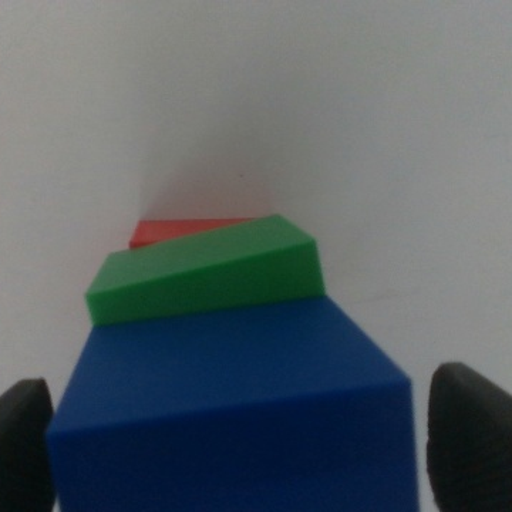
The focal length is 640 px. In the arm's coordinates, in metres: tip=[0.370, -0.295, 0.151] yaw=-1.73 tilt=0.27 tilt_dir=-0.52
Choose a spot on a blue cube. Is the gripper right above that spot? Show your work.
Blue cube: pixel (236, 407)
Going straight down, the gripper lands at: (256, 413)
Gap right in the image ~ -0.005 m
Gap up in the image ~ 0.007 m
Image right, in the arm's axes = (cos(yaw), sin(yaw)) = (cos(-1.73), sin(-1.73)) = (-0.159, -0.987)
Image up, in the arm's axes = (-sin(yaw), cos(yaw)) = (0.987, -0.159)
Move = gap right * image right + gap up * image up = -0.005 * (-0.159, -0.987) + 0.007 * (0.987, -0.159) = (0.008, 0.004) m
Goal = tip + move = (0.370, -0.295) + (0.008, 0.004) = (0.378, -0.291) m
Length of the move = sqrt(0.008**2 + 0.004**2) = 0.009 m
Lined up (within 0.02 m)? 0.009 < 0.02, so yes
